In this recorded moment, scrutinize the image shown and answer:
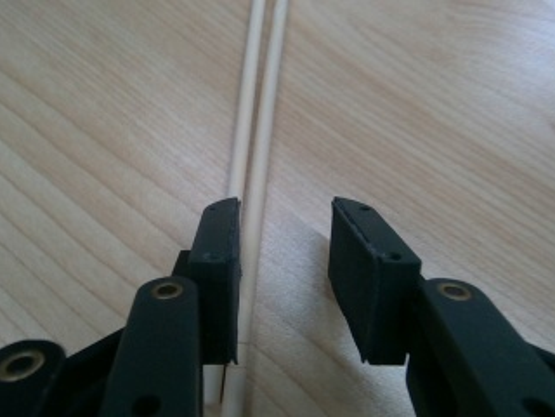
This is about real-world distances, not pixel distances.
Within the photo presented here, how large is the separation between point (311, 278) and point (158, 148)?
67 millimetres

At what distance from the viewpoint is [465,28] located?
5.85 inches

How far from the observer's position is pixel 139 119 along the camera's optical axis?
13.2 centimetres

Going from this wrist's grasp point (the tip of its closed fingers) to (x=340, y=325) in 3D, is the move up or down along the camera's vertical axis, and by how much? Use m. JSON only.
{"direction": "down", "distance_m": 0.027}

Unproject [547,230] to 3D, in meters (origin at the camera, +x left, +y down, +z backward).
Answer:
(-0.082, 0.007, -0.120)

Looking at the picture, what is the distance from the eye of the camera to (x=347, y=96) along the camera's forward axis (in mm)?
136

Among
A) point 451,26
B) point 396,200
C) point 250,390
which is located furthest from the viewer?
point 451,26

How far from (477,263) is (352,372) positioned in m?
0.05

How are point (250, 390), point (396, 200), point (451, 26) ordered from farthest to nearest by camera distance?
point (451, 26) → point (396, 200) → point (250, 390)

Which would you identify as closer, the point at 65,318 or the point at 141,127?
the point at 65,318

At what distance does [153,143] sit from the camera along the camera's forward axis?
128mm

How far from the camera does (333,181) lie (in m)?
0.12

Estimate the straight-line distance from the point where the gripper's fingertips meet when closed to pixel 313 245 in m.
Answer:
0.01

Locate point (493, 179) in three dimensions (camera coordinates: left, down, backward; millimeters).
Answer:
(-69, -9, -126)

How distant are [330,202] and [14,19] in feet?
0.49

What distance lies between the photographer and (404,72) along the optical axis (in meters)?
0.14

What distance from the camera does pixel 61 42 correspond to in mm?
144

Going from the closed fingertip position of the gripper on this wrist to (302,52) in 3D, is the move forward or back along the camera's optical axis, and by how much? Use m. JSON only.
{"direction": "forward", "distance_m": 0.031}

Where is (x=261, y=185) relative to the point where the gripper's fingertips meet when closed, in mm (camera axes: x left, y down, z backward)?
(7, -14, -10)

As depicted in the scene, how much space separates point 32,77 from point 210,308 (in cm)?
12.6

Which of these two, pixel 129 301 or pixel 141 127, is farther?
pixel 141 127

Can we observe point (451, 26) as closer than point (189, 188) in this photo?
No

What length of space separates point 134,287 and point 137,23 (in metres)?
0.11

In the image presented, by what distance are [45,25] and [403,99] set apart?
0.14 meters

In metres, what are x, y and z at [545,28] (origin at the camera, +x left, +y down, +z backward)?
(-0.101, -0.068, -0.149)

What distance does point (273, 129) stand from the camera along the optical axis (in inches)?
5.17

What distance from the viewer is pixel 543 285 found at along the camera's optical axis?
11.5 cm
